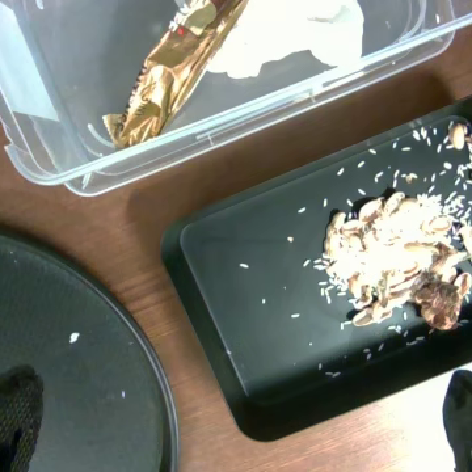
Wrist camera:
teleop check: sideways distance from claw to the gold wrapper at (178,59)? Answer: For the gold wrapper at (178,59): 4.2 centimetres to the left.
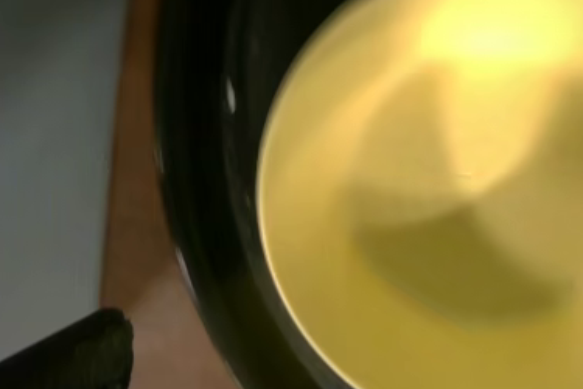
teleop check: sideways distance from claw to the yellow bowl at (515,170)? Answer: For the yellow bowl at (515,170): 4.9 centimetres to the right.
